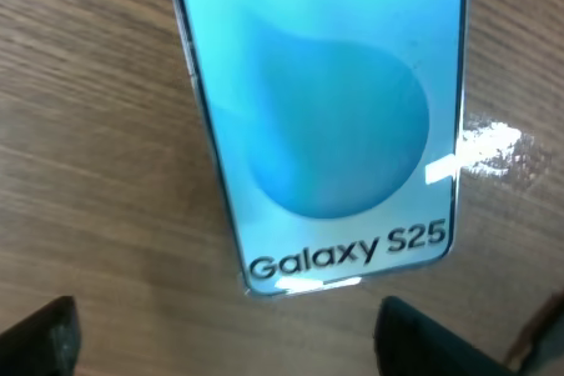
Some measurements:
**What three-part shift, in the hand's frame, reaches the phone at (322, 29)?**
2.3 cm right, 6.1 cm up and 3.2 cm forward

